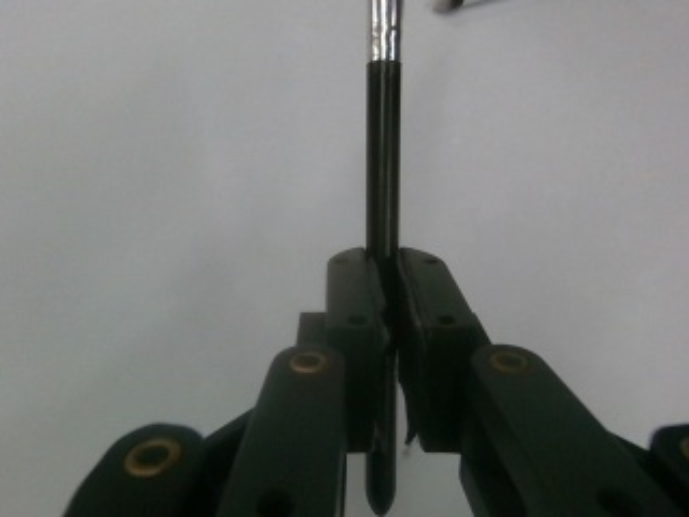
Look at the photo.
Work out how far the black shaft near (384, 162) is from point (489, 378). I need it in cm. My estimate is 4.1 cm.
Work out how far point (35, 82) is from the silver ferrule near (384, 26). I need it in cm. My estimate is 15.1 cm.
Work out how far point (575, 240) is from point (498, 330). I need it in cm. My estimate is 4.9 cm.
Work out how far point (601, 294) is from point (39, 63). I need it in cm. My estimate is 22.4 cm.
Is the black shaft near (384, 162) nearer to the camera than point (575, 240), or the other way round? It's the black shaft near (384, 162).
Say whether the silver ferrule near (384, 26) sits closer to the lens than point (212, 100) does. Yep.
